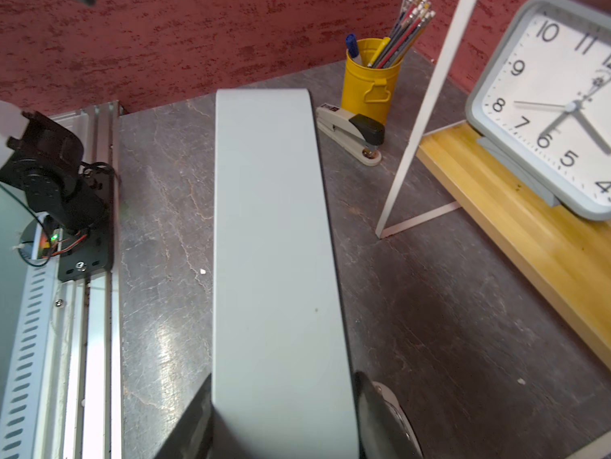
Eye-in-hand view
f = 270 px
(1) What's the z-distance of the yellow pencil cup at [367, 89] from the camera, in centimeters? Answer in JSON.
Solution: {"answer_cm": 45}
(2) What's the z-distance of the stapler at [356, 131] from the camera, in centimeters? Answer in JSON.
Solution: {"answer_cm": 46}
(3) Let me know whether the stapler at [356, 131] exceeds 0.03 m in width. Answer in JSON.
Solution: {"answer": true}
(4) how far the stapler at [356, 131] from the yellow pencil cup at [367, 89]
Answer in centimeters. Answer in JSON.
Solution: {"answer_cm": 6}
